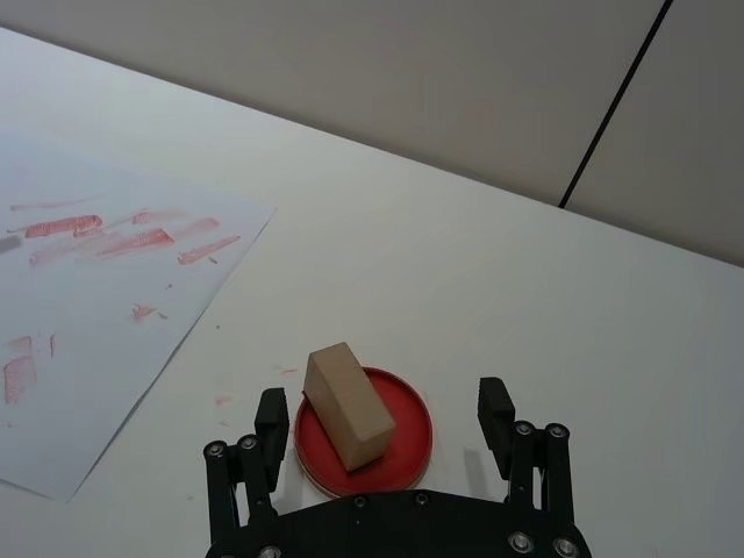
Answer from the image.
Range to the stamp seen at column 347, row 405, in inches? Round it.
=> 8 in
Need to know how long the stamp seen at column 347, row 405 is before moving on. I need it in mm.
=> 55 mm
